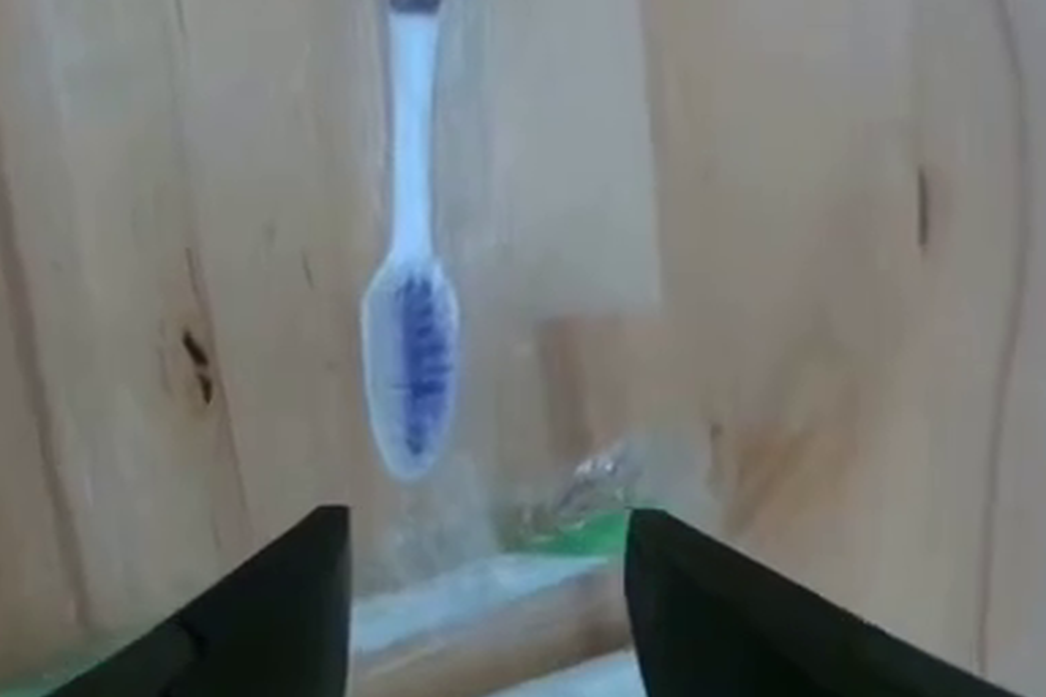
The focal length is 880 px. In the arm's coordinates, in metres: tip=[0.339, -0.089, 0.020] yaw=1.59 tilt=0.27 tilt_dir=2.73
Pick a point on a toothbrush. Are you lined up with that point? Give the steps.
Toothbrush: pixel (409, 298)
Going straight down, the gripper lands at: (452, 487)
Offset right in the picture ≈ -0.007 m
Offset up in the picture ≈ 0.030 m
Picture right, in the arm's axes = (cos(yaw), sin(yaw)) = (cos(1.59), sin(1.59)) = (-0.019, 1.000)
Picture up, in the arm's axes = (-sin(yaw), cos(yaw)) = (-1.000, -0.019)
Move = offset right × picture right + offset up × picture up = -0.007 × (-0.019, 1.000) + 0.030 × (-1.000, -0.019) = (-0.030, -0.008) m
New position = tip + move = (0.339, -0.089) + (-0.030, -0.008) = (0.309, -0.097) m
Length of the move = √((-0.030)² + (-0.008)²) = 0.031 m
Lined up (within 0.02 m)? 0.031 ≥ 0.02, so no
